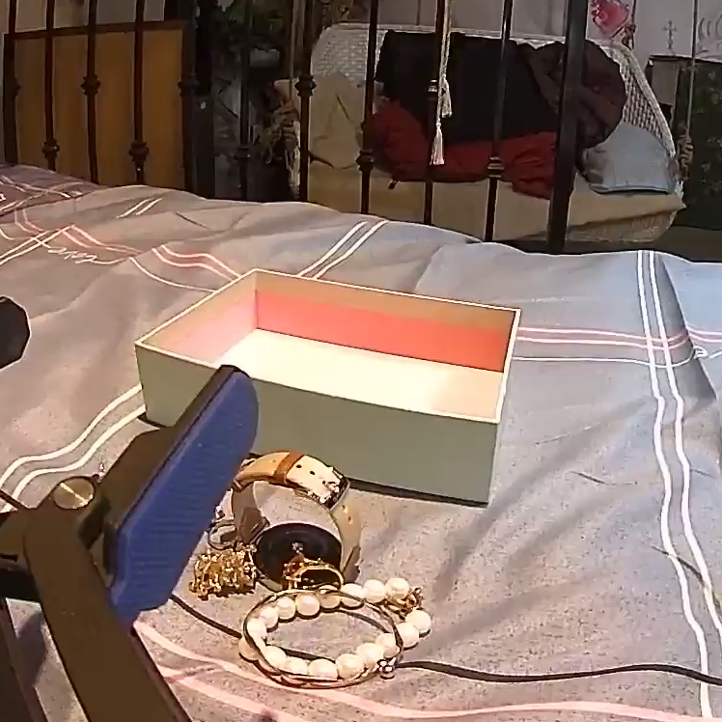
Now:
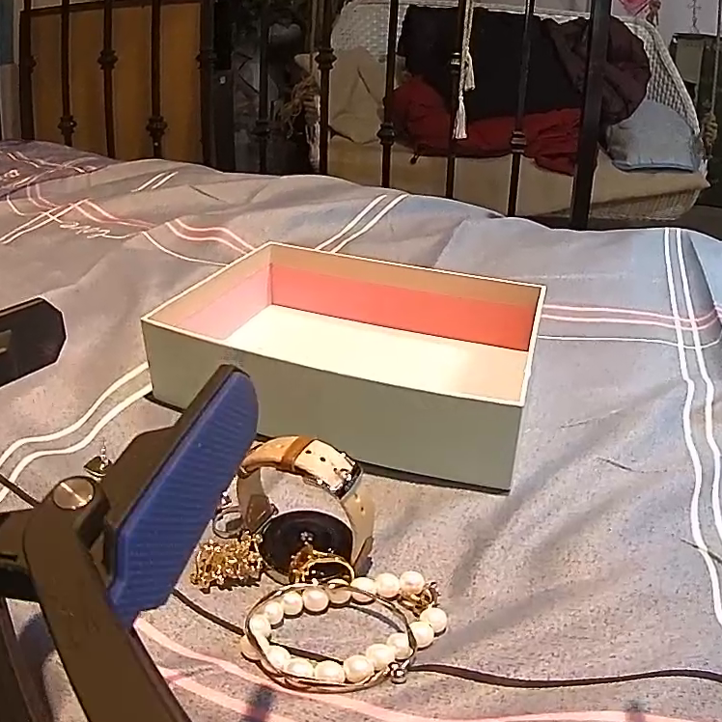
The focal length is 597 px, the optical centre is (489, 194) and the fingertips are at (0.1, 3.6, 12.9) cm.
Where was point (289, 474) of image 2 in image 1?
[280, 487]
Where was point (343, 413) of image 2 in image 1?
[327, 431]
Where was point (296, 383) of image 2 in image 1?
[283, 403]
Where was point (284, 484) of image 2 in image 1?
[275, 498]
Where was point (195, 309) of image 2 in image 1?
[184, 333]
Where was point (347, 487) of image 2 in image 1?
[336, 499]
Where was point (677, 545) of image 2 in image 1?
[647, 552]
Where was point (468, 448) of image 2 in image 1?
[447, 463]
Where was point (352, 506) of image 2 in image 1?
[340, 516]
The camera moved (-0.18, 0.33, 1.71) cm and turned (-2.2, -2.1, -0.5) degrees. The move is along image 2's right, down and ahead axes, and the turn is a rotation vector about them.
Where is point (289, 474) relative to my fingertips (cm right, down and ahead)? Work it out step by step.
Match in image 1: (280, 487)
Lens distortion: too large to triangulate
Estimated depth ≈ 18.3 cm
Right of the camera ≈ -7.0 cm
Down from the camera ≈ 9.7 cm
Offset = (right, down, depth) - fingertips = (-7.0, 9.7, 18.3) - (0.1, 3.6, 12.9) = (-7.1, 6.1, 5.4) cm
Between the fingers? no
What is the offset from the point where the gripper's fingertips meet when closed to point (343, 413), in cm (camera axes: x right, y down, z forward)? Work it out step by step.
Match in image 1: (327, 431)
Lens distortion: too large to triangulate
Estimated depth ≈ 25.2 cm
Right of the camera ≈ -6.6 cm
Down from the camera ≈ 9.9 cm
Offset = (right, down, depth) - fingertips = (-6.6, 9.9, 25.2) - (0.1, 3.6, 12.9) = (-6.7, 6.3, 12.3) cm
Between the fingers? no
